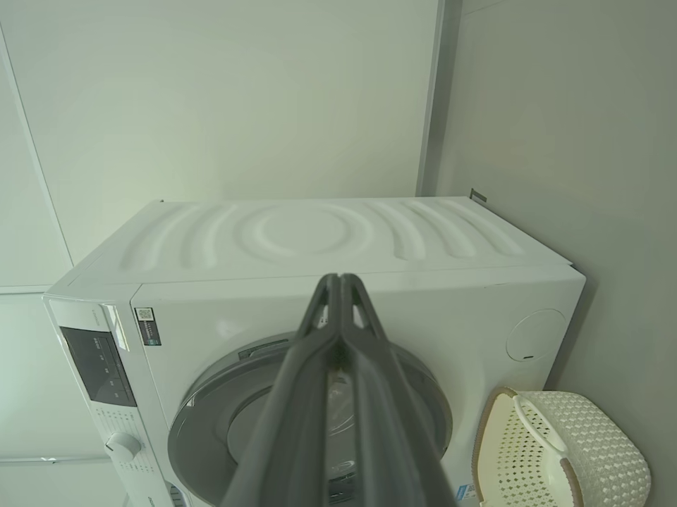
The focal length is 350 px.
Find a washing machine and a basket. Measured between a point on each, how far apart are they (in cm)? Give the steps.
Washing machine: at (178, 305), depth ≈ 47.0 cm
Basket: at (573, 453), depth ≈ 46.2 cm
Offset across the image ≈ 57.8 cm
Depth offset = 47.0 − 46.2 = 0.8 cm
Straight-line distance = √(offset across the image² + depth offset²) = √(57.8² + 0.8²) = 57.8 cm
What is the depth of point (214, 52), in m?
0.877
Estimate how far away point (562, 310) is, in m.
0.557
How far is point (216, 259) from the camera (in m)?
0.563
